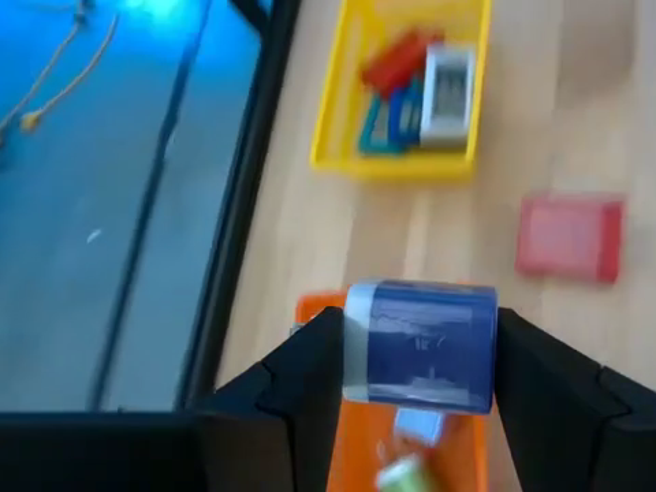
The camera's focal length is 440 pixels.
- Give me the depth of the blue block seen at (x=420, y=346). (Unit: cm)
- 9.7 centimetres
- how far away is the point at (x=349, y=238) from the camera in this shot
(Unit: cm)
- 34.1 centimetres
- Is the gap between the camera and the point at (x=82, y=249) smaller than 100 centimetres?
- no
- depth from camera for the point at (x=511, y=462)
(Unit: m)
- 0.246 metres
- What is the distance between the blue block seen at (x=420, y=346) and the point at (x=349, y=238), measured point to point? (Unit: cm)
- 24.6 centimetres
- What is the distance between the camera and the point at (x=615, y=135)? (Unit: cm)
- 26.5 centimetres
